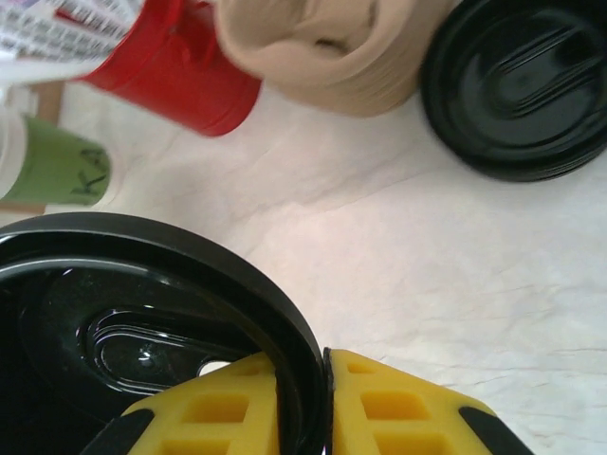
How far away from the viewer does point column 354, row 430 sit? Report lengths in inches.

About 2.2 in

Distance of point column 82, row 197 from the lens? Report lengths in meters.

About 0.355 m

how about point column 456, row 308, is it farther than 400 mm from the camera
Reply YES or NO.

NO

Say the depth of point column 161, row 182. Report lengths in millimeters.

About 352 mm

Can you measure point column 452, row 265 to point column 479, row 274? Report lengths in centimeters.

About 1.5 cm

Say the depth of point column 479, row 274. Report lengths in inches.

About 8.3 in

